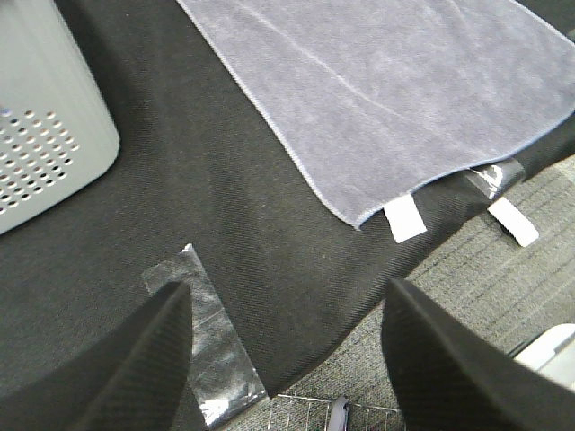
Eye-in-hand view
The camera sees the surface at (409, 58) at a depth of 45.9 cm.
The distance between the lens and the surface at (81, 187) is 38.2 cm.
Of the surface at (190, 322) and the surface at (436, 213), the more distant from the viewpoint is the surface at (436, 213).
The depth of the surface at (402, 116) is 42.3 cm.
